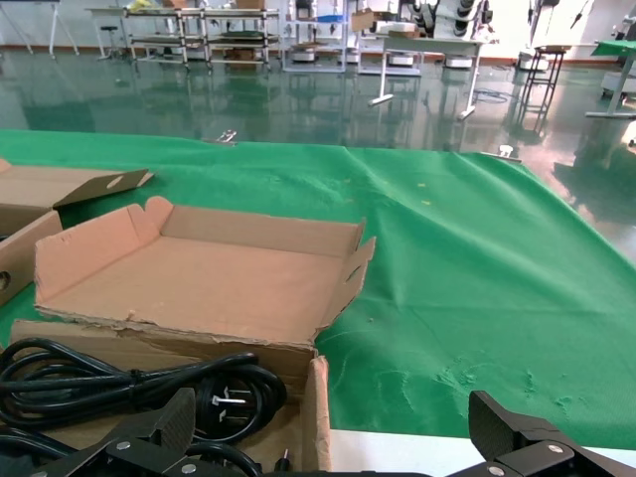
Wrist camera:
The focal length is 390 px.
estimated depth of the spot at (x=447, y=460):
23 cm
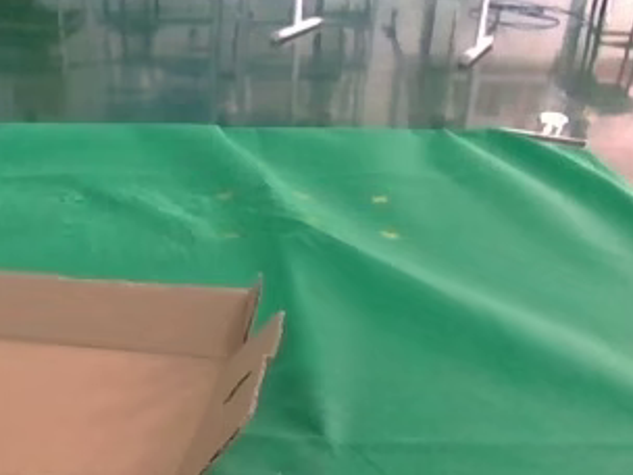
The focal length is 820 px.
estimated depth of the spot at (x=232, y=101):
298 cm
